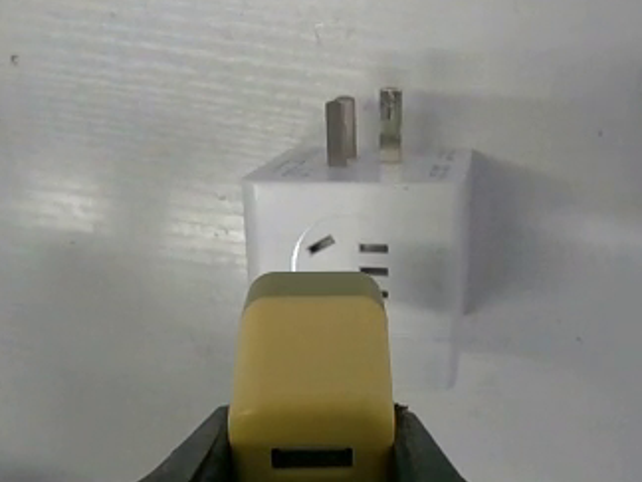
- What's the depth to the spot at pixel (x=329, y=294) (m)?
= 0.139
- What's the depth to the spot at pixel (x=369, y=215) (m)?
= 0.201
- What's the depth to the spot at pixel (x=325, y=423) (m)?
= 0.117
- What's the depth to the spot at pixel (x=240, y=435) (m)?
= 0.116
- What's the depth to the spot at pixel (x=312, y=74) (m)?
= 0.255
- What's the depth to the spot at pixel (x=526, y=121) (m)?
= 0.245
